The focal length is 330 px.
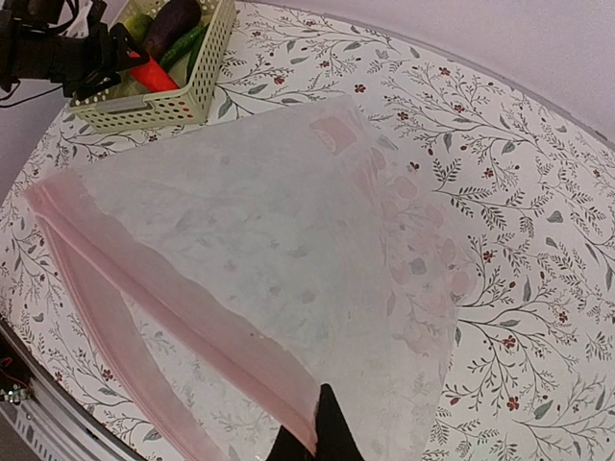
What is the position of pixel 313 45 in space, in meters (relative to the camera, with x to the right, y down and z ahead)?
(0.008, -0.291, 0.465)

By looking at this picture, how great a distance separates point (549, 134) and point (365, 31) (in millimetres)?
341

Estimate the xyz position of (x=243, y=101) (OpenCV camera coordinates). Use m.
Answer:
(-0.092, -0.181, 0.435)

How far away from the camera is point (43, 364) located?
328 mm

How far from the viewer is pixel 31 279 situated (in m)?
0.37

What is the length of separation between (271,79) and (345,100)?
0.379ft

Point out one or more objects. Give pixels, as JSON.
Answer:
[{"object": "pale pink zipper strip", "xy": [163, 298]}]

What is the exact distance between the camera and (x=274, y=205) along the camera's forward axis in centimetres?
37.0

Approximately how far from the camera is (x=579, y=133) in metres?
0.40

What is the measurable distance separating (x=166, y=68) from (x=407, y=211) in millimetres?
426

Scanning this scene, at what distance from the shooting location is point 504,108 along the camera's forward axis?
16.34 inches

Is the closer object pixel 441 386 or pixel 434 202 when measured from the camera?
pixel 441 386

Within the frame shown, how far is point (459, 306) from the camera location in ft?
1.09

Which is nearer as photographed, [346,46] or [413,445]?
[413,445]

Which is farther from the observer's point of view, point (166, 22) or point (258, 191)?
point (166, 22)

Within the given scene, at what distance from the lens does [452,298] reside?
337mm

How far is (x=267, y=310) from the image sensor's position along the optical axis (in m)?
0.33

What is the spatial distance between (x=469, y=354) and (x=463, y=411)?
2.59 inches
